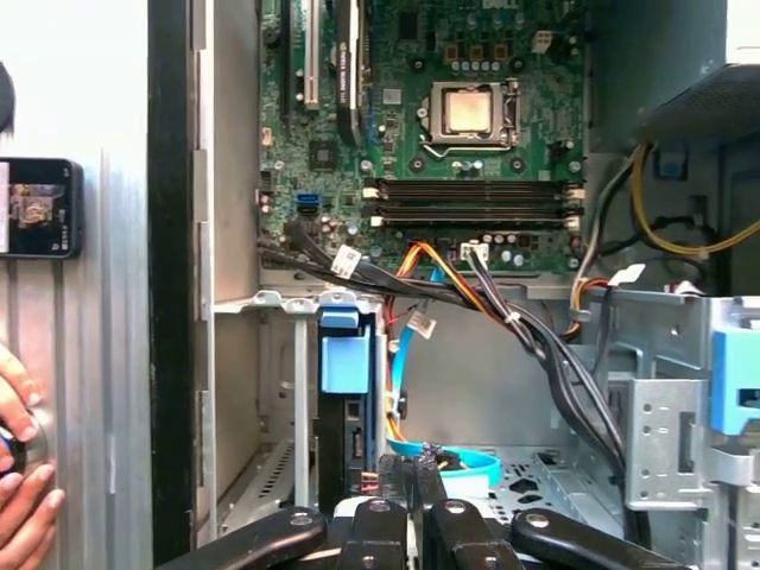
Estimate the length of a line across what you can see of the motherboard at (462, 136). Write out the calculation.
Physical size ~ 24.0 cm
Opposite edges: (261, 133), (582, 138)
Apparent size = sqrt((582 - 261)**2 + (138 - 133)**2) = 321 px
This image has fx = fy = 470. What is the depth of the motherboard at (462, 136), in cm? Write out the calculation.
Distance = focal length * physical size / apparent size = 470 * 24.0 / 321 = 35.1 cm
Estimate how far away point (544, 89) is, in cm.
34.9
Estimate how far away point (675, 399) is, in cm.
21.0
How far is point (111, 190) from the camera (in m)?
0.38
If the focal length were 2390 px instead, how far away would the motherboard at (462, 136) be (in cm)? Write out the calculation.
Distance = focal length * physical size / apparent size = 2390 * 24.0 / 321 = 178.7 cm
